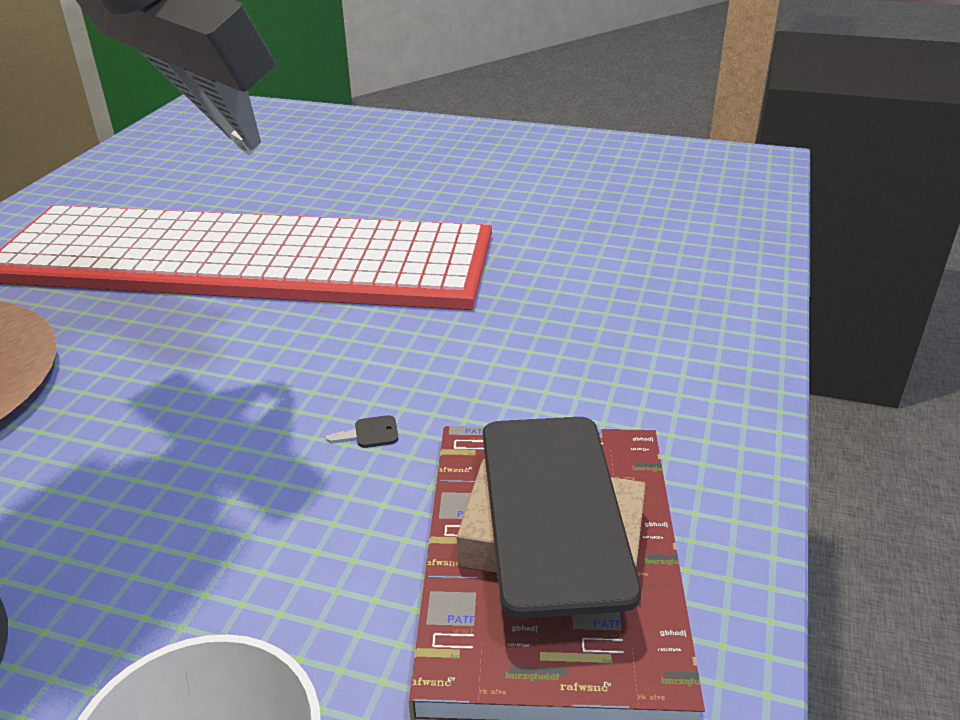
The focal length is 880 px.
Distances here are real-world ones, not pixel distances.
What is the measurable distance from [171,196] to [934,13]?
391.7 centimetres

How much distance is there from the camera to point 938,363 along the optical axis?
173.2cm

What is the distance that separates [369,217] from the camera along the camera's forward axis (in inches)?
33.92

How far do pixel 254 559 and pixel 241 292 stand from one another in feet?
0.969

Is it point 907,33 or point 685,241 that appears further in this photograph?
point 907,33

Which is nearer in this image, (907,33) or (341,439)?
(341,439)

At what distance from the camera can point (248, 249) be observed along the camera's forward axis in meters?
0.776

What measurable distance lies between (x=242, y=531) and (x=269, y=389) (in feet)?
0.457

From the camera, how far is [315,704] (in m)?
0.315

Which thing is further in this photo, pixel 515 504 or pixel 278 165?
pixel 278 165

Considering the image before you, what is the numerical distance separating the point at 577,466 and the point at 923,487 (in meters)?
1.181

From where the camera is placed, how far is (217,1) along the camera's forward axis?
448 mm

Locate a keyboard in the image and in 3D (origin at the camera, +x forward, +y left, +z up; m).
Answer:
[251,256], at (0.766, 0.198, 0.090)

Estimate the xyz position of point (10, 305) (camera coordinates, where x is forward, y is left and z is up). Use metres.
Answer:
(0.710, 0.377, 0.044)

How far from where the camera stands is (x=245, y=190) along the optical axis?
0.917 m

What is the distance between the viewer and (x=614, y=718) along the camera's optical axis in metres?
0.417

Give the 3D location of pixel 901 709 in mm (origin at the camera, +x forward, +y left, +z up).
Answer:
(1127, -538, -446)

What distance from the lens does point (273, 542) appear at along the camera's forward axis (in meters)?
0.517
